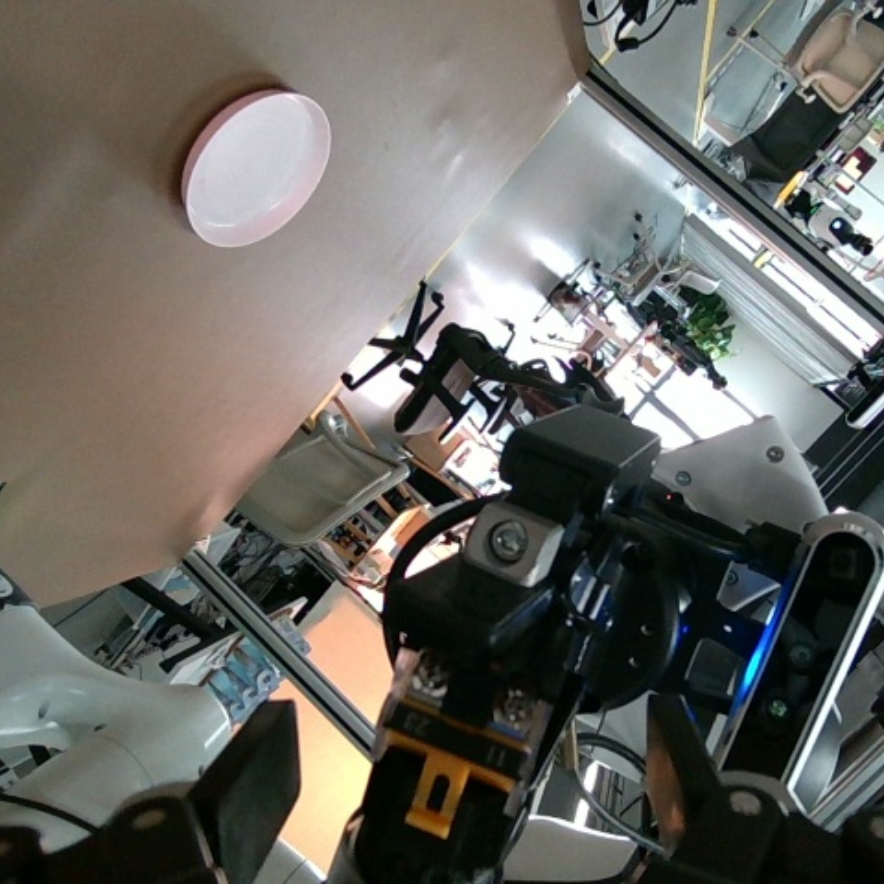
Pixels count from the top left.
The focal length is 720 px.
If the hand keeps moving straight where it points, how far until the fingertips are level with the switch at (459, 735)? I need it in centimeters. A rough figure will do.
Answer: Depth-wise, along the approach, the switch at (459, 735) lies in front of the fingers by 8 centimeters.
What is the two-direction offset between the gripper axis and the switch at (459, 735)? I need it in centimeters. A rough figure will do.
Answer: In the gripper's frame, pointing the fingers straight at the switch at (459, 735) calls for a shift of 1 centimeter left and 4 centimeters down.
